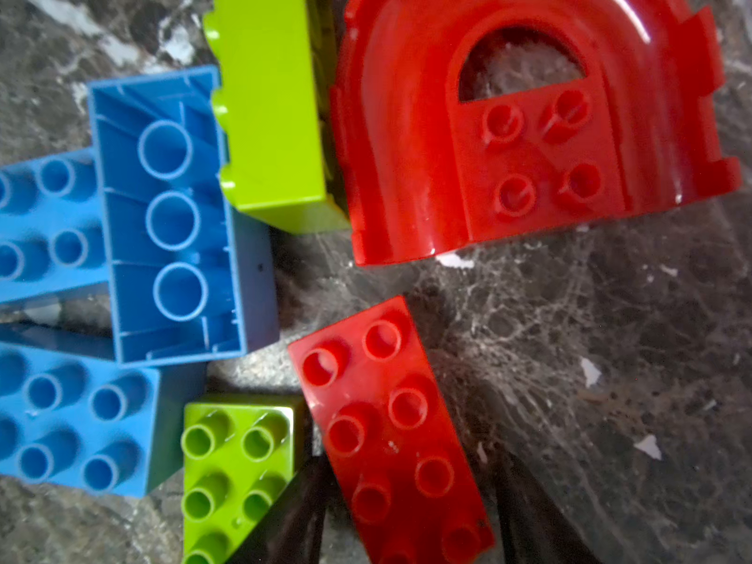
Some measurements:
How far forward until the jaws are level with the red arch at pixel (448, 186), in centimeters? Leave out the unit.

2.5

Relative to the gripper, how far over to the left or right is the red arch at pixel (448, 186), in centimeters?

1.2 to the right

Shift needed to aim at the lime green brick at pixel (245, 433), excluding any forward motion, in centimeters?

4.4 to the left / 1.6 up

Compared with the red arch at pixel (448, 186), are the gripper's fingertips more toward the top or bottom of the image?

bottom

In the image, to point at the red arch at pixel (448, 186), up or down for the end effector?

up

